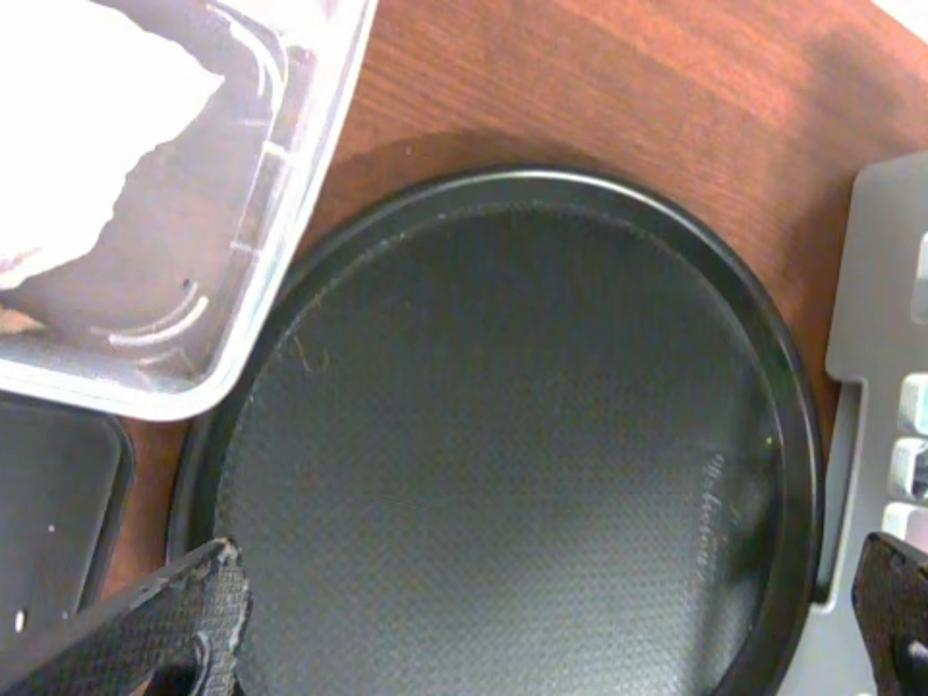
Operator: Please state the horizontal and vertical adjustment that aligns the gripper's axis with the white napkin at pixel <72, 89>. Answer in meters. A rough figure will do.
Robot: 0.17 m to the left / 0.06 m up
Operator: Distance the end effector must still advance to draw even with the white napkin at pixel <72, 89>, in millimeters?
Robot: Approximately 171 mm
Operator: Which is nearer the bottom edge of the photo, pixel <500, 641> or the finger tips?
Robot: Pixel <500, 641>
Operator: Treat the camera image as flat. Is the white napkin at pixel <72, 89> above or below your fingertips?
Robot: Above
